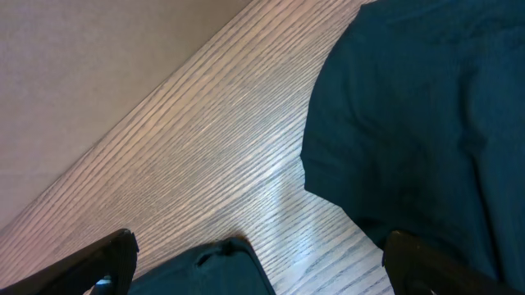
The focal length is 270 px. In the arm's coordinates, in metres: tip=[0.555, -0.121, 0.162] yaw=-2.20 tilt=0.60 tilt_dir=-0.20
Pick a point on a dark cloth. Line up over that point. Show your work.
Dark cloth: at (413, 154)
Going straight down, the gripper lands at: (308, 201)
Offset right in the image ≈ 0.089 m
Offset up in the image ≈ 0.043 m
Image right, in the arm's axes = (cos(yaw), sin(yaw)) = (cos(-2.20), sin(-2.20)) = (-0.589, -0.808)
Image up, in the arm's axes = (-sin(yaw), cos(yaw)) = (0.808, -0.589)
Move = offset right × image right + offset up × image up = 0.089 × (-0.589, -0.808) + 0.043 × (0.808, -0.589) = (-0.018, -0.097) m
New position = tip + move = (0.555, -0.121) + (-0.018, -0.097) = (0.537, -0.218) m
Length of the move = √((-0.018)² + (-0.097)²) = 0.099 m
Lined up before the move (within 0.02 m)? 0.099 ≥ 0.02, so no
